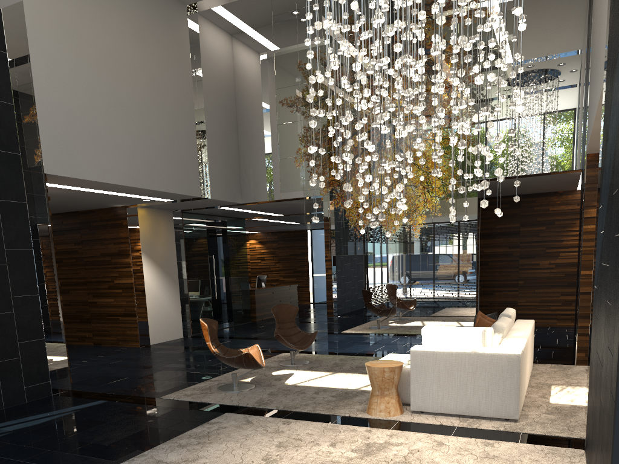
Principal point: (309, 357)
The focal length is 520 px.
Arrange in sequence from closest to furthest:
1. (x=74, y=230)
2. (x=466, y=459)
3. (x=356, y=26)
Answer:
1. (x=356, y=26)
2. (x=466, y=459)
3. (x=74, y=230)

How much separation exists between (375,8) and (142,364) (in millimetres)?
6687

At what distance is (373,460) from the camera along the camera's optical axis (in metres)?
4.11

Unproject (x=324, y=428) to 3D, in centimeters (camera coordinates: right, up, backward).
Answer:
(15, -68, -494)

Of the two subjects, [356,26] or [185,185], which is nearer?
[356,26]

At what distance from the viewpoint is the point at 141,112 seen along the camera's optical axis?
800 cm

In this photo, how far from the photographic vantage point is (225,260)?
43.4ft

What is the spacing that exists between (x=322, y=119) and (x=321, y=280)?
11.5 meters

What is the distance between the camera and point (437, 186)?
8.03 m

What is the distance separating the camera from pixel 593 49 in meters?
5.96

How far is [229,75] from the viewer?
1002cm

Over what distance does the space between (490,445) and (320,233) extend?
53.7 ft

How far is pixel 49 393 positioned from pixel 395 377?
14.8ft

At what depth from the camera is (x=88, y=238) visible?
10682 millimetres

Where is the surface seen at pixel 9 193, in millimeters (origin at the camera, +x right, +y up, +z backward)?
(-3534, 1931, -6151)

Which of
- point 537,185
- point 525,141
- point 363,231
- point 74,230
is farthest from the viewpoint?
point 74,230

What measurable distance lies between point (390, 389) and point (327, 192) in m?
4.78

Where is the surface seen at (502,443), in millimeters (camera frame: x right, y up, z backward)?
(1606, -723, -4348)

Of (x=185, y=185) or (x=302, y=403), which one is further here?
(x=185, y=185)

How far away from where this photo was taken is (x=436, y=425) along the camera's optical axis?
4.92 metres

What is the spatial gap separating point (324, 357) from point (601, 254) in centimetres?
551

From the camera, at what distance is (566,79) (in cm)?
785

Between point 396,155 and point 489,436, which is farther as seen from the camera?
point 489,436
